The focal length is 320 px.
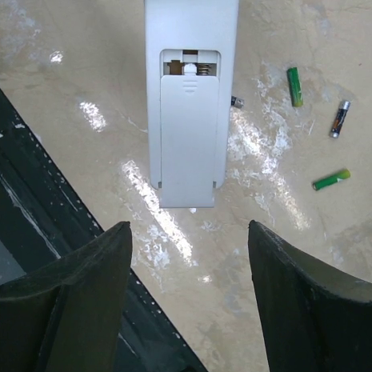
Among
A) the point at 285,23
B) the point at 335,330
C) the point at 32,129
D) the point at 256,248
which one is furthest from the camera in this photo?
the point at 32,129

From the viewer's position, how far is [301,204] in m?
0.380

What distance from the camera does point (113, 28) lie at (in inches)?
13.85

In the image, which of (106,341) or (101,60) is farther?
(101,60)

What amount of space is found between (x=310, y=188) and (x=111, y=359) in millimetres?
325

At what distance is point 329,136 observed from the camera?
0.366 m

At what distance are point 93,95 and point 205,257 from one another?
236 mm

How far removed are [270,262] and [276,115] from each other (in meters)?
0.291

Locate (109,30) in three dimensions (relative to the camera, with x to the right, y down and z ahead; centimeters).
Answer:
(-8.5, -17.4, 35.2)

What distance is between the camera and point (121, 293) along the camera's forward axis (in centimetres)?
12.7

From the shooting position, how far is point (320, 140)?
0.367 metres

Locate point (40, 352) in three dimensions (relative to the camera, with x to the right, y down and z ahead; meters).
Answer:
(-0.029, 0.034, 0.063)

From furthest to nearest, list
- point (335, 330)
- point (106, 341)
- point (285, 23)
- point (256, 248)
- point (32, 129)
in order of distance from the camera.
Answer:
point (32, 129)
point (285, 23)
point (256, 248)
point (106, 341)
point (335, 330)

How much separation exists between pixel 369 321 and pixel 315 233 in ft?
1.197

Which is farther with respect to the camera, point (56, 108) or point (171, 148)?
point (56, 108)

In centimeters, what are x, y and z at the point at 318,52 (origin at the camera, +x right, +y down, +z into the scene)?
(15.0, -15.1, 35.2)

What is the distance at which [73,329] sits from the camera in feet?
0.248

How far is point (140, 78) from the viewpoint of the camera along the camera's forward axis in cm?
36.0

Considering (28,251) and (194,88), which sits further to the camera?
(28,251)

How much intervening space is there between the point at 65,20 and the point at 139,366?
1.425 ft

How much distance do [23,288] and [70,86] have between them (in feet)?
1.103

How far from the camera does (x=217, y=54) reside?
12.4 centimetres

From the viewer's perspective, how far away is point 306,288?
7.2 centimetres
